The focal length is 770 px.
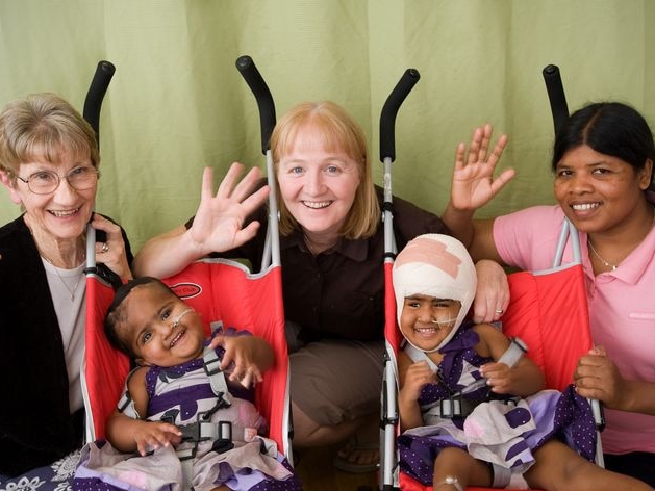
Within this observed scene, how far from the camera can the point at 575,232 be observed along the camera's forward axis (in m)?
2.24

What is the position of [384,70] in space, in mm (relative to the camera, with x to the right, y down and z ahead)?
(216, -661, 2898)

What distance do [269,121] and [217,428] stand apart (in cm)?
98

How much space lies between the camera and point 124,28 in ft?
9.17

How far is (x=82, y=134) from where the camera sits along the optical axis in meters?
2.07

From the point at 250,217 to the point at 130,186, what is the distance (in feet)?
2.34

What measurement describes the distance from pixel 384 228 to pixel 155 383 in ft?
2.65

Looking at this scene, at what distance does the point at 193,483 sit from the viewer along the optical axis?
190cm

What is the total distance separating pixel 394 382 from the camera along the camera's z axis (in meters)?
2.00

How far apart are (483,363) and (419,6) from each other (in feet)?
4.54

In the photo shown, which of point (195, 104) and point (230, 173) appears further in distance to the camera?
point (195, 104)

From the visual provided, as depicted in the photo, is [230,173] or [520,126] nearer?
[230,173]

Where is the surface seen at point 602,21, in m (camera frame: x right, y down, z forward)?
(1.01, -0.82, 2.83)

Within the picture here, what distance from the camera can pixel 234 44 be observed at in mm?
2893

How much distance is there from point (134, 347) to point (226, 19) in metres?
1.34

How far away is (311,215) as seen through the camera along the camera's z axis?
2.29m

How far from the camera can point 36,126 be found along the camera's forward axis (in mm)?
2002

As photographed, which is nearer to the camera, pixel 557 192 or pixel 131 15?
pixel 557 192

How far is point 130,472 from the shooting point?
1858 millimetres

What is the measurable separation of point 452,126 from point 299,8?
2.40 feet

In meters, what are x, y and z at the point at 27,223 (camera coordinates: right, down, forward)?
(-0.84, -0.06, 2.15)
